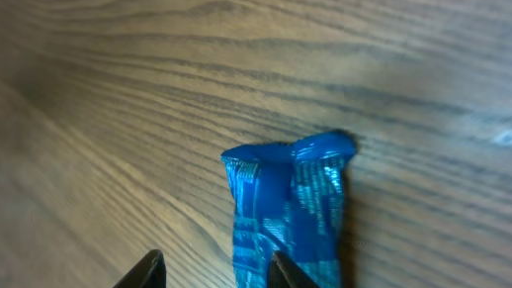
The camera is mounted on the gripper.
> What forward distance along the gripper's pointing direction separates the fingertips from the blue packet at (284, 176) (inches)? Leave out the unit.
2
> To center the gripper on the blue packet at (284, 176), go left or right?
right
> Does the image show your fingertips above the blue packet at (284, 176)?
no
